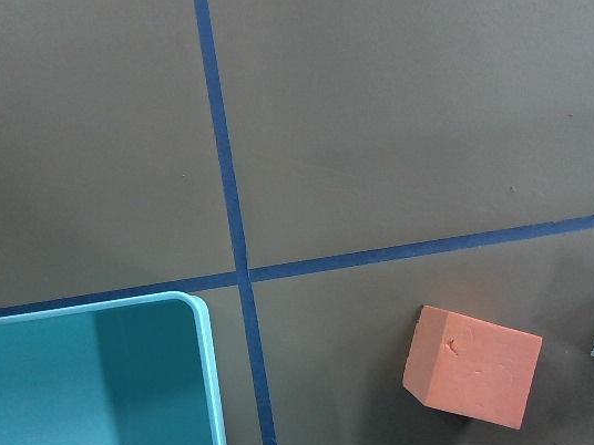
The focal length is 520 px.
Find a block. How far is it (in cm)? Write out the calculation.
Position in the image: (470, 368)
Opposite edges: (409, 351), (531, 382)
Size in pixels = √((531 - 409)² + (382 - 351)²) = 126 px
Actual size ≈ 8.1 cm
Depth = focal length · actual size / size in pixels = 520 · 8.1 / 126 = 33.4 cm
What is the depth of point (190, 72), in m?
0.373
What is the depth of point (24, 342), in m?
0.362
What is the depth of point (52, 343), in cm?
36.3
